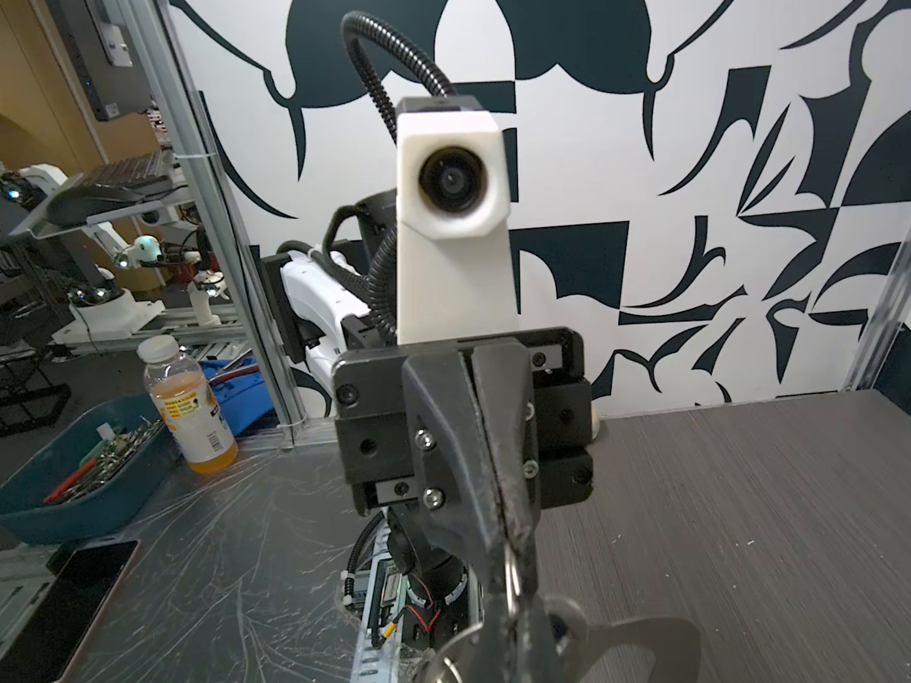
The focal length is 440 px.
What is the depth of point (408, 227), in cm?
14.7
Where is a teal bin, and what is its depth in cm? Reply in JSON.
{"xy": [43, 524], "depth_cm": 52.7}
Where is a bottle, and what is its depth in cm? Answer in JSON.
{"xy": [174, 380], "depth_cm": 59.1}
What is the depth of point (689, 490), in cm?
60.9
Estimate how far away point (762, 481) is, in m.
0.620
